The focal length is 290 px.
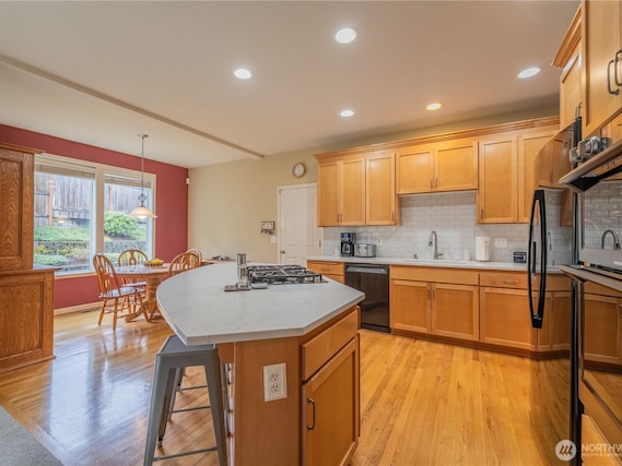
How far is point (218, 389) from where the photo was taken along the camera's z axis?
1334 mm

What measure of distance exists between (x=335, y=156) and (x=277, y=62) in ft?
6.31

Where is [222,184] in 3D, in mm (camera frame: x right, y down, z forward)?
(-1818, -981, 5917)

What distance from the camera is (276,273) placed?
2031 millimetres

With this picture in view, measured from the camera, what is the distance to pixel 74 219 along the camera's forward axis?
4.54 metres

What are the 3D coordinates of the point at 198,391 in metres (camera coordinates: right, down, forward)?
(-0.88, 1.24, 2.26)

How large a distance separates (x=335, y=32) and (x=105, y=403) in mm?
3155

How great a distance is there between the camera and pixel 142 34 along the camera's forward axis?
2.10 metres

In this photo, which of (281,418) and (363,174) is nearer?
(281,418)

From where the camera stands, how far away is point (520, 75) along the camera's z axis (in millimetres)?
2726

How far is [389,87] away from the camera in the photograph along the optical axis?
9.62 ft

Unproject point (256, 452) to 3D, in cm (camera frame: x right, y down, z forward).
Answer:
(-19, 75, 100)

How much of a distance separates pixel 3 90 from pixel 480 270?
5205mm

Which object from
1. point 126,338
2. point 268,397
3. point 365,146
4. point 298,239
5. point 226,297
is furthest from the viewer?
point 298,239

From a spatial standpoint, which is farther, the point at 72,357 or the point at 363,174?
the point at 363,174

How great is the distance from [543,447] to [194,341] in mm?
2033

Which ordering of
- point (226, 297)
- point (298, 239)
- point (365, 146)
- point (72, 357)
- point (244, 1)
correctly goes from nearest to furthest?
point (226, 297)
point (244, 1)
point (72, 357)
point (365, 146)
point (298, 239)

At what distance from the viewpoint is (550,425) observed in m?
1.85

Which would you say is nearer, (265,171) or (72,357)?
(72,357)

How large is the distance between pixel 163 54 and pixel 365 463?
316cm

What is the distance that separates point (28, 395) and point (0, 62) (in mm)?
2699

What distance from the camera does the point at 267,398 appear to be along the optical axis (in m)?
1.00

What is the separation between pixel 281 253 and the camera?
17.0 ft
